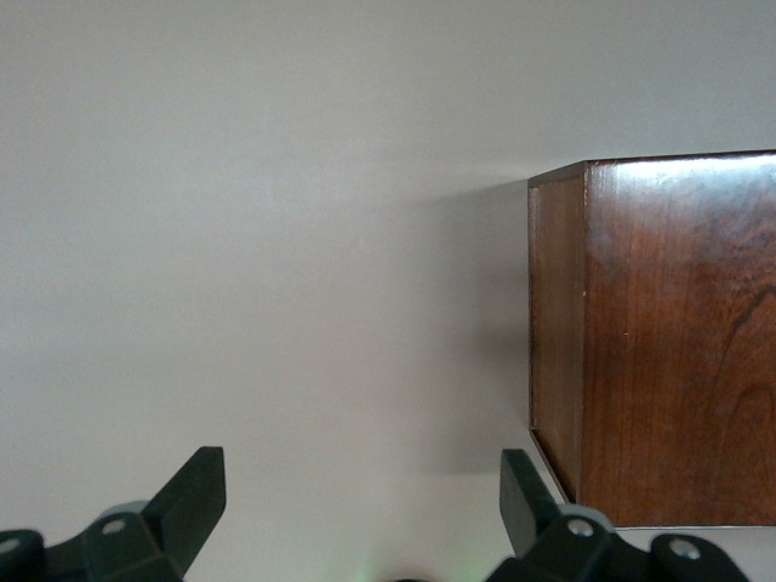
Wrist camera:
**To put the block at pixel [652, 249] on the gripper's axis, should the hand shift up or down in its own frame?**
up

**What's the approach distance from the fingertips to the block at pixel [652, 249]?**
24.4 centimeters

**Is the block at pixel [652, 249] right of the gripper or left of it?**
right

